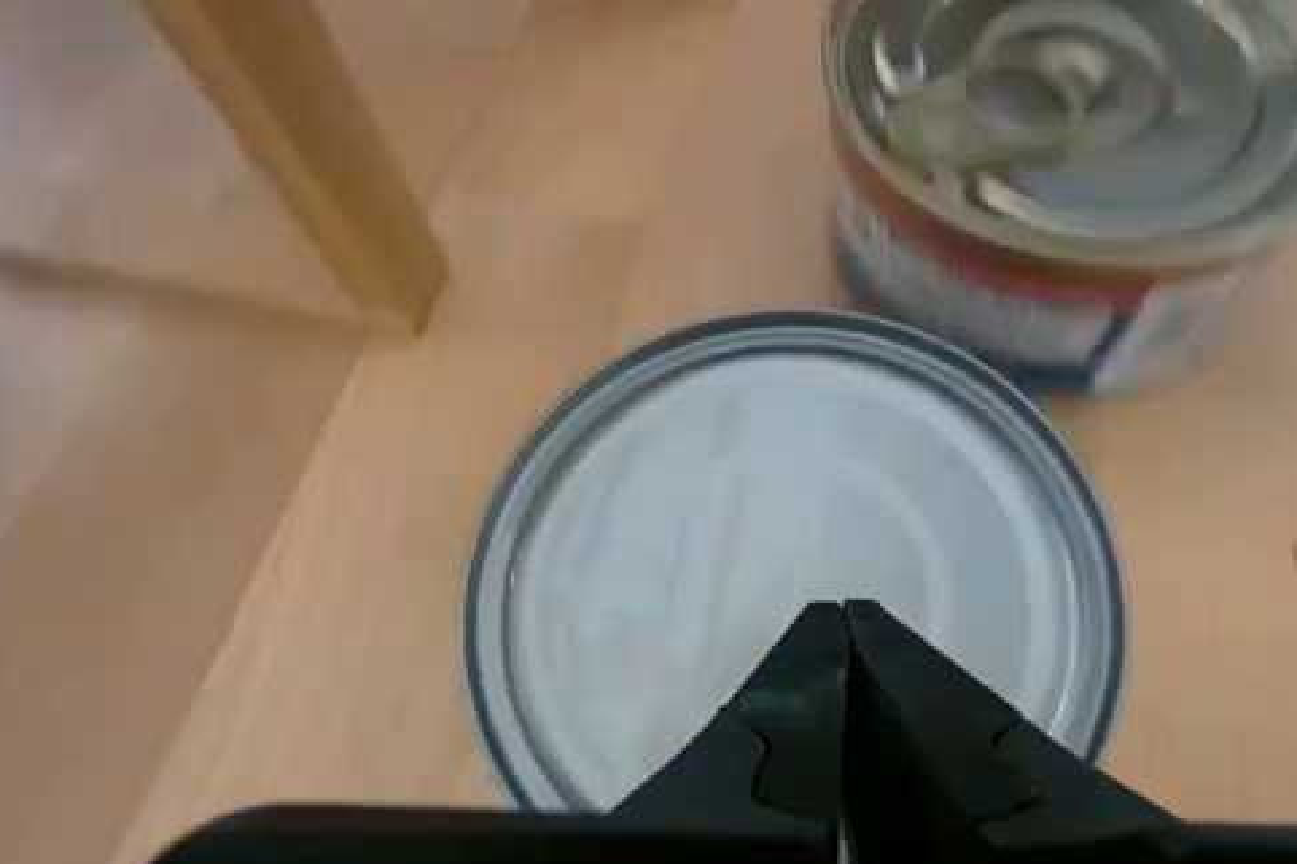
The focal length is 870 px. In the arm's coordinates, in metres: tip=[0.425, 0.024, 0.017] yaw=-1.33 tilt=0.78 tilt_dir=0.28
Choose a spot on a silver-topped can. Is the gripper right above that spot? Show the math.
Silver-topped can: at (792, 582)
Spot straight below the gripper: (832, 691)
Error right in the image ≈ -0.006 m
Error up in the image ≈ 0.013 m
Image right, in the arm's axes = (cos(yaw), sin(yaw)) = (cos(-1.33), sin(-1.33)) = (0.238, -0.971)
Image up, in the arm's axes = (-sin(yaw), cos(yaw)) = (0.971, 0.238)
Move = error right · image right + error up · image up = -0.006 · (0.238, -0.971) + 0.013 · (0.971, 0.238) = (0.011, 0.009) m
Target = tip + move = (0.425, 0.024) + (0.011, 0.009) = (0.436, 0.033) m
Distance to move = √(0.011² + 0.009²) = 0.014 m
Lined up (within 0.02 m)? 0.014 < 0.02, so yes
